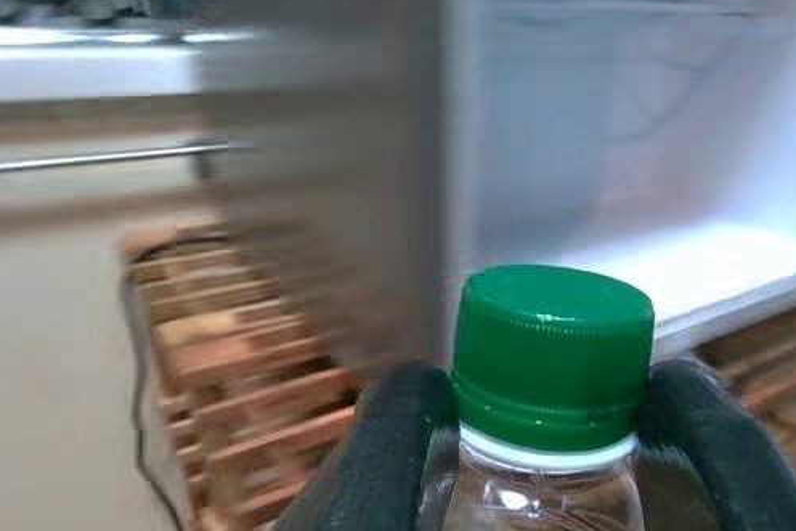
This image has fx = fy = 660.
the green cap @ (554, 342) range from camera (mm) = 83
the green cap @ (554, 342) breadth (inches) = 1.0
